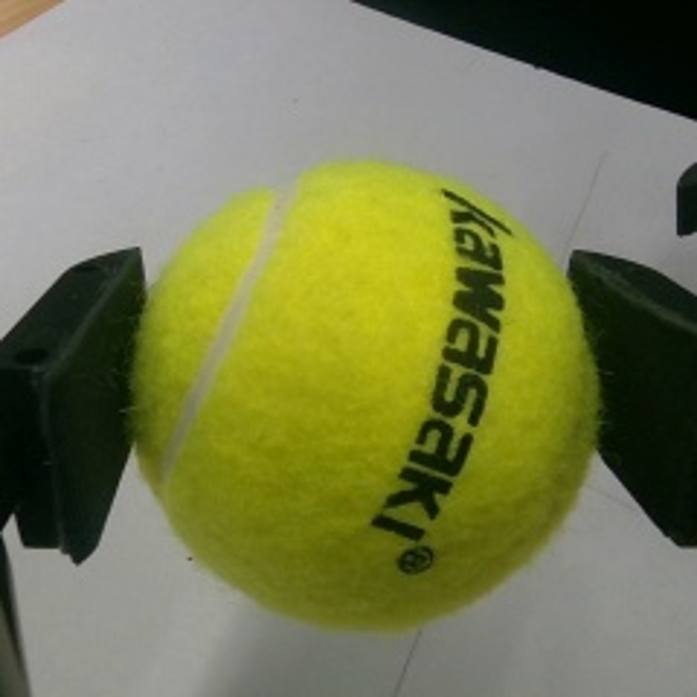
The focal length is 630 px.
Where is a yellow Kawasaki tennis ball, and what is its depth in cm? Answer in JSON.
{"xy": [361, 393], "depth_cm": 7.5}
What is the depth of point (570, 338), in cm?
8.6
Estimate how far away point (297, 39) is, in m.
0.355
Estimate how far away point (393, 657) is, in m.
0.169
